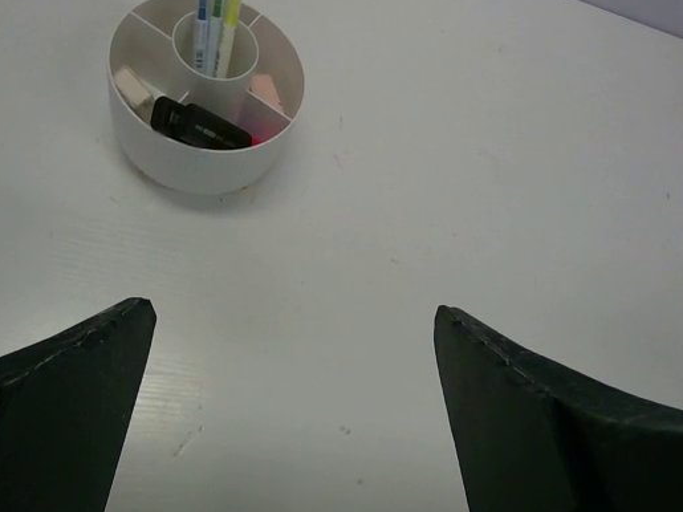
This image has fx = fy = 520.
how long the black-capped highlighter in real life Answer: 7.5 cm
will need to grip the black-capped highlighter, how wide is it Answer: 2.7 cm
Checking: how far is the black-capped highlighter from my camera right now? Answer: 35.4 cm
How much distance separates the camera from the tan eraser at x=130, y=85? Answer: 37.5 cm
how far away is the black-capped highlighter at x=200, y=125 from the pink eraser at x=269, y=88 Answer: 9.8 cm
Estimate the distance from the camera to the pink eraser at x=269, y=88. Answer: 42.8 cm
